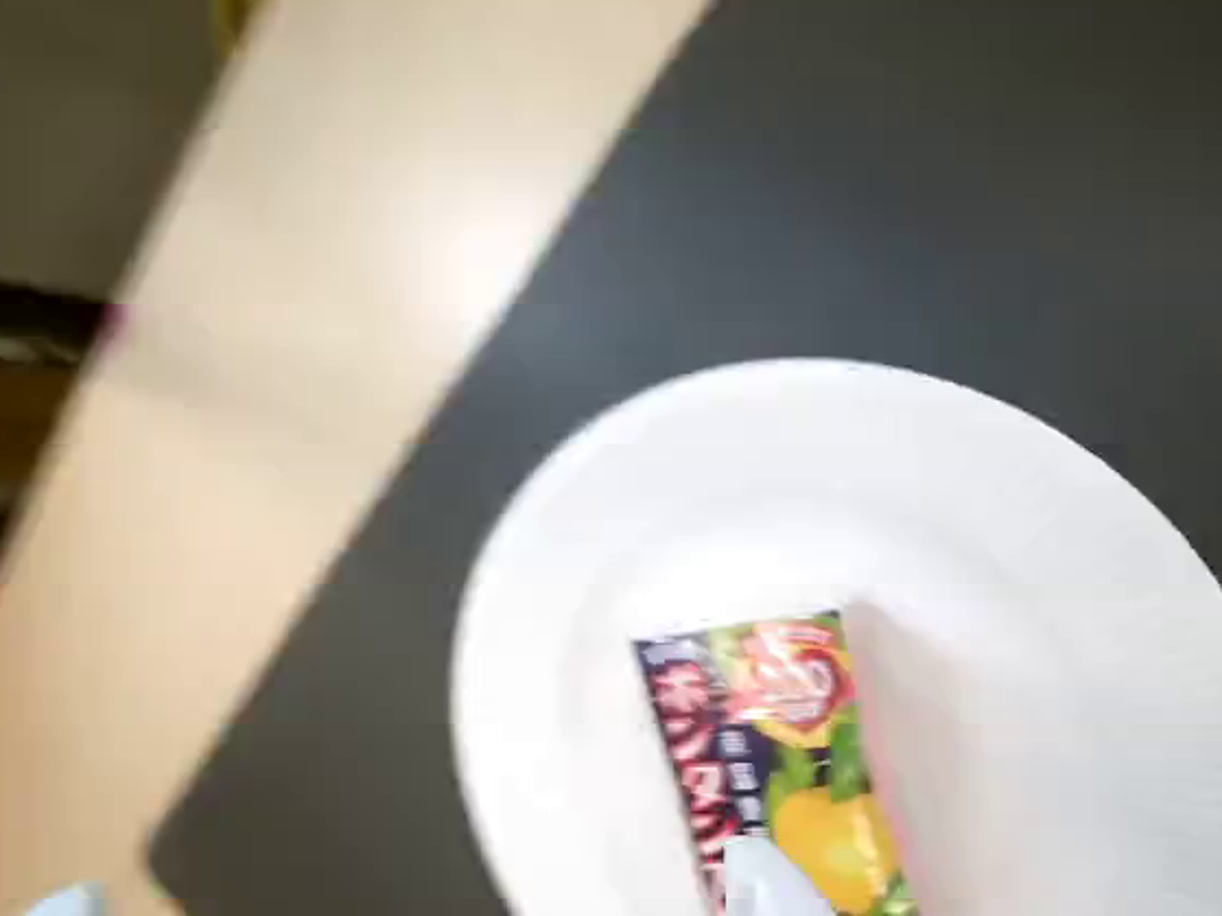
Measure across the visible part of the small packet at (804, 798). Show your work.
True span ≈ 4.8 cm
Edge pixels: (691, 829), (868, 781)
Apparent span = √((868 − 691)² + (829 − 781)²) = 183 px
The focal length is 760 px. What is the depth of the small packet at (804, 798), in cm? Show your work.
Distance from the camera = focal length × true span / apparent span = 760 × 4.8 / 183 = 19.9 cm
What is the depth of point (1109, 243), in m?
0.178
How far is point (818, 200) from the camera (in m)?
0.201
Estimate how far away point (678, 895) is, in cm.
23.3
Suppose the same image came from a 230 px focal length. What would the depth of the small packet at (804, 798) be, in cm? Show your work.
Distance from the camera = focal length × true span / apparent span = 230 × 4.8 / 183 = 6.0 cm
